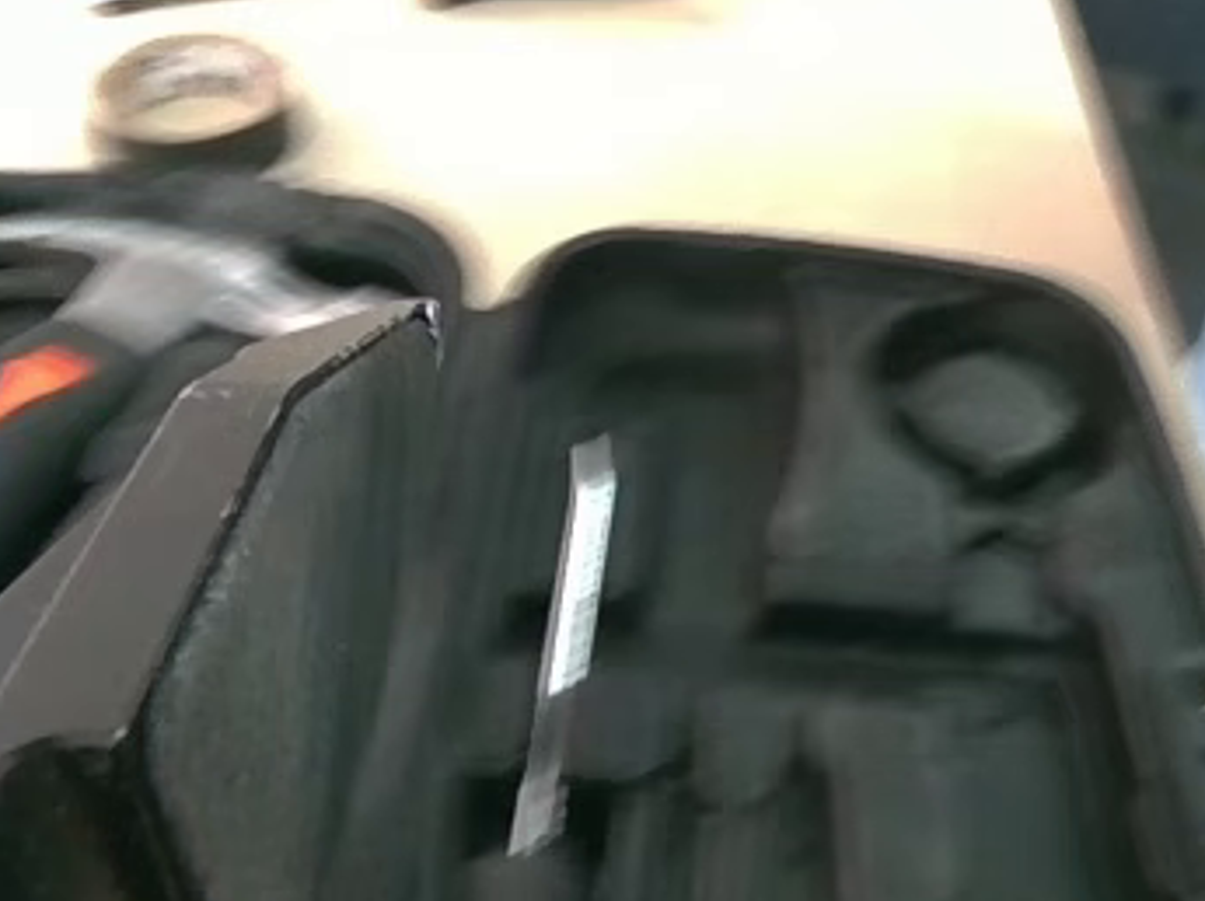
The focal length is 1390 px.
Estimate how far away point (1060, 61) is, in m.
0.433
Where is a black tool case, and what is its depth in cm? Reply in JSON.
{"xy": [906, 766], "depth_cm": 23.1}
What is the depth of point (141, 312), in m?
0.288
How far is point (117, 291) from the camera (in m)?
0.291
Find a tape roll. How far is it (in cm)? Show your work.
Location: (200, 99)
Edge pixels: (92, 103), (291, 103)
Size in the image = 291 - 92 = 199 px
True size ≈ 5.0 cm
Distance = focal length × true size / size in the image = 1390 × 5.0 / 199 = 34.9 cm
